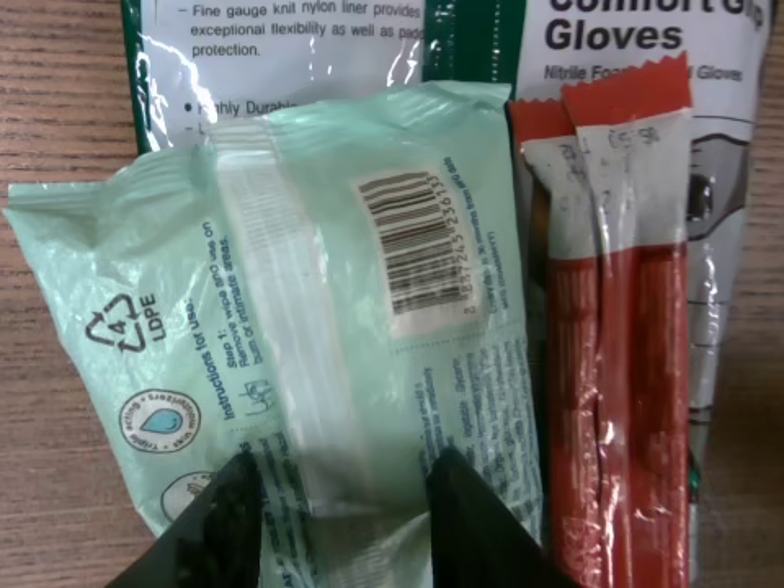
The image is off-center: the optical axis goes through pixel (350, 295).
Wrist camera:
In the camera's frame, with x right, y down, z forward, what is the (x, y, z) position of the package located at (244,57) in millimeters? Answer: [-19, -43, 95]
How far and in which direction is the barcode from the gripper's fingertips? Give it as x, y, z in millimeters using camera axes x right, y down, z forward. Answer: [10, -49, -9]
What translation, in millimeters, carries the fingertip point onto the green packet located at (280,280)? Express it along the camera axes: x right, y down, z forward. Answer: [-10, -36, -13]
